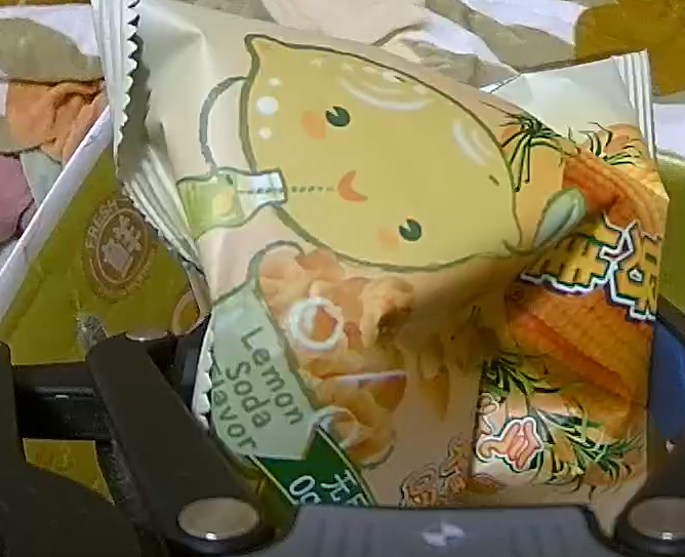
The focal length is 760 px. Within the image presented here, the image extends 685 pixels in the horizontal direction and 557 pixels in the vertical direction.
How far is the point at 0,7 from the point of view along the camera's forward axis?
29.68 inches

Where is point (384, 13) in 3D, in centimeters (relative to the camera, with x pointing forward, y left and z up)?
(70.5, -3.8, 25.4)

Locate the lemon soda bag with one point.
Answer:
(328, 204)

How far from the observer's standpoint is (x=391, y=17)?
0.700 metres

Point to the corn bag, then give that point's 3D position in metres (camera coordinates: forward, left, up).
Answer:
(585, 307), at (0.113, -0.037, -0.005)

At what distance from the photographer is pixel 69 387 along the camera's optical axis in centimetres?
9.5

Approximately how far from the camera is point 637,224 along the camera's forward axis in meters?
0.114

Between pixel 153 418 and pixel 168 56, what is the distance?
5.4 cm

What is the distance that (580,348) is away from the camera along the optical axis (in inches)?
4.47

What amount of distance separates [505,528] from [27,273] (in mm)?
239

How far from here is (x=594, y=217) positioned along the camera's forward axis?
113mm

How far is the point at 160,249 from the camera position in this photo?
0.325 meters

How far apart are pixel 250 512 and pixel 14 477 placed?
0.023 metres

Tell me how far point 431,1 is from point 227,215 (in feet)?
2.134

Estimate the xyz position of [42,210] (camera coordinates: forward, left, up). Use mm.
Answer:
(267, 111, 21)

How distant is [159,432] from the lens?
3.11 inches
